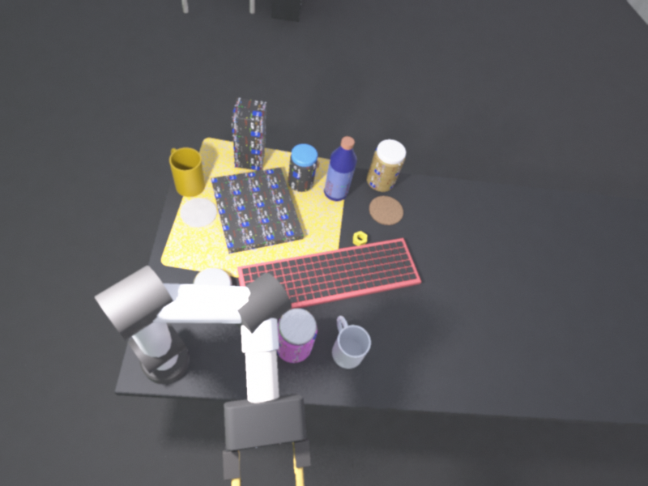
[request] Which of the box @ (256, 210) and the spot at pixel (482, 164) is the camera farther from? Reply in plain English.
[reply] The farther one is the spot at pixel (482, 164).
[request] I'd like the distance from the camera to the mug @ (190, 178). Reply in plain English.
[reply] The depth is 112.2 cm.
[request] I'd like the distance from the camera to the spot at pixel (288, 225). Reply in plain English.
[reply] 115.2 cm.
[request] The spot at pixel (281, 209) or the spot at pixel (381, 49): which one is nearer the camera? Reply in plain English.
[reply] Closer: the spot at pixel (281, 209)
[request] Which one is closer up, the coaster @ (198, 212) or the spot at pixel (537, 175)? Reply in plain English.
[reply] The coaster @ (198, 212), I think.
[request] Estimate depth: the keyboard @ (338, 272). Reply in plain English.
[reply] That's 111.0 cm.
[request] Please report the distance between the lens and the spot at pixel (338, 272). Reply in plain English.
[reply] Roughly 110.9 cm from the viewpoint.
[request] Estimate, in the real 3D scene, the distance from the coaster @ (198, 212) to the box @ (256, 210). Reply in plain English.
[reply] Roughly 14.6 cm.
